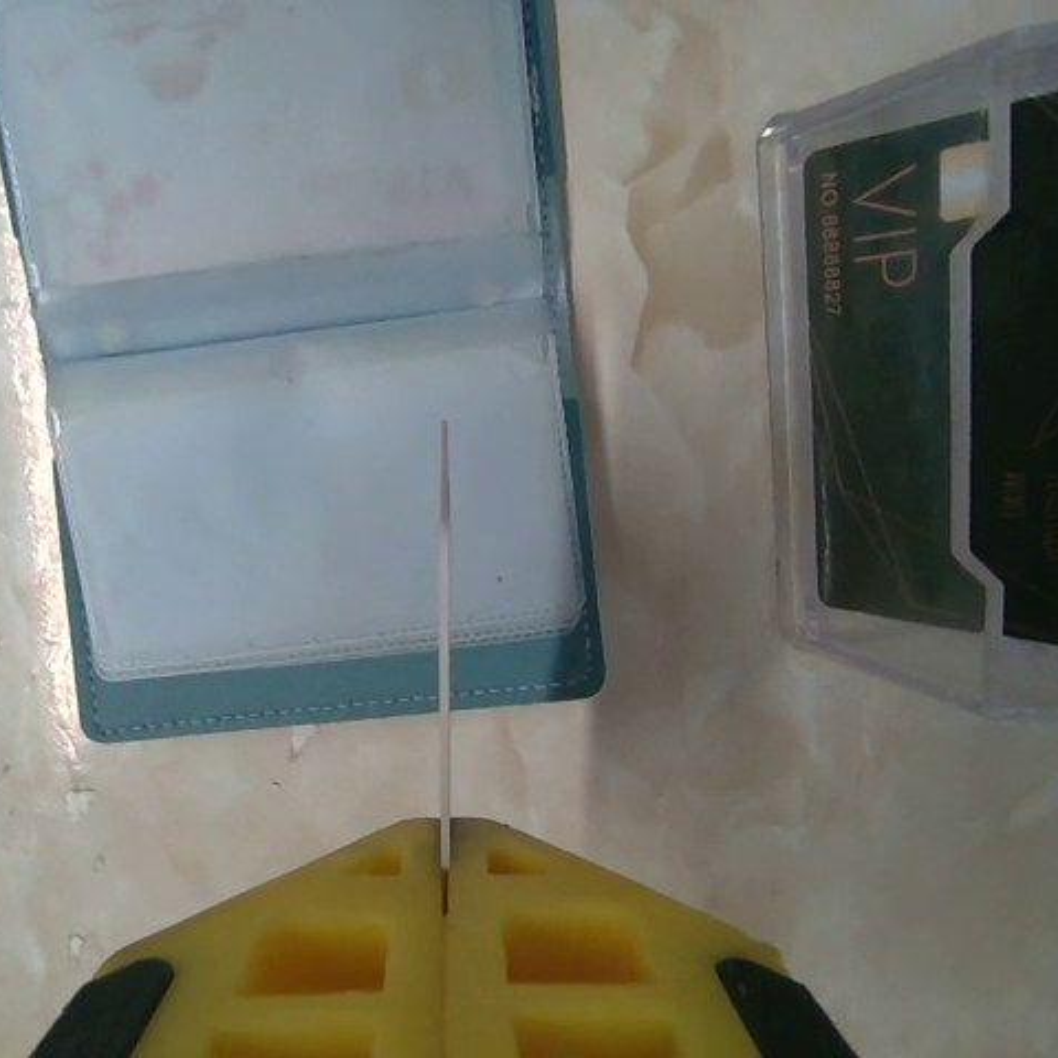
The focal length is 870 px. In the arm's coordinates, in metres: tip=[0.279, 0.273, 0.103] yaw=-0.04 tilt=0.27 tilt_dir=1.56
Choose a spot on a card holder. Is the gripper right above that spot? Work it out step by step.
Card holder: pixel (289, 210)
Where the gripper would land: (448, 654)
Gap right in the image: about -0.029 m
Gap up in the image: about 0.082 m
Image right, in the arm's axes = (cos(yaw), sin(yaw)) = (cos(-0.04), sin(-0.04)) = (0.999, -0.040)
Image up, in the arm's axes = (-sin(yaw), cos(yaw)) = (0.040, 0.999)
Move = gap right * image right + gap up * image up = -0.029 * (0.999, -0.040) + 0.082 * (0.040, 0.999) = (-0.026, 0.083) m
Target = tip + move = (0.279, 0.273) + (-0.026, 0.083) = (0.253, 0.356) m
Distance to move = sqrt((-0.026)^2 + 0.083^2) = 0.087 m
Lined up (within 0.02 m)? 0.087 >= 0.02, so no
